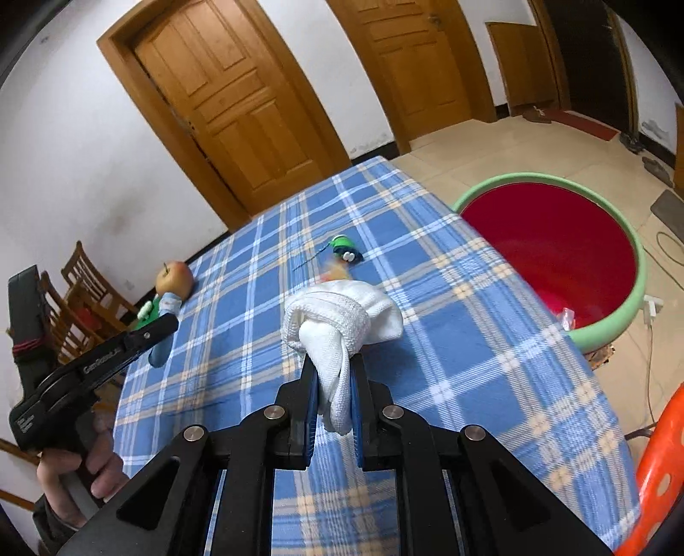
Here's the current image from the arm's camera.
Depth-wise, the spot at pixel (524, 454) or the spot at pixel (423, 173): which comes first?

The spot at pixel (524, 454)

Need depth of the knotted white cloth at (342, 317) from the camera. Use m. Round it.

Around 0.11 m

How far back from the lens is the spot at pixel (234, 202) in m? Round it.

Around 1.82 m

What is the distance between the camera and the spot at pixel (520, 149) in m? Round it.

Around 1.17 m

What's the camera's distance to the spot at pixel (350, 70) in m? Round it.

Around 1.21 m

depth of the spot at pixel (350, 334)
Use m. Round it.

Around 0.11 m

